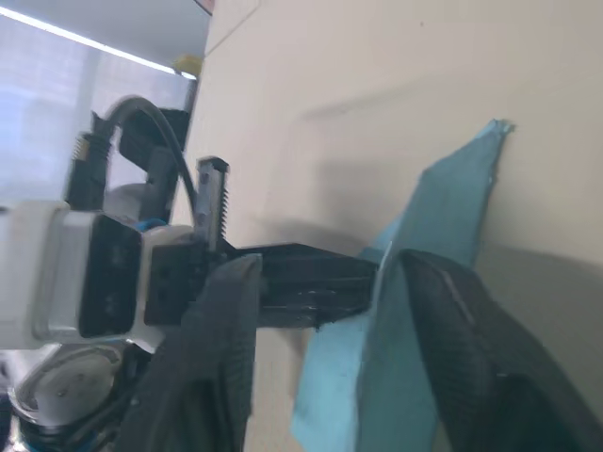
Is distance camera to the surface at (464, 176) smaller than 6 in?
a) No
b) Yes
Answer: b)
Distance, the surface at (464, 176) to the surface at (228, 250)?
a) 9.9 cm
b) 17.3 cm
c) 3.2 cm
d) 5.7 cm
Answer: a)
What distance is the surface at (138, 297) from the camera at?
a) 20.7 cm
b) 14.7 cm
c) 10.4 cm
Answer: b)
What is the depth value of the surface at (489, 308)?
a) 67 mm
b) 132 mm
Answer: a)
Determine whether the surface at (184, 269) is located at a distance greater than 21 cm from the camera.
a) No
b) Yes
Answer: a)
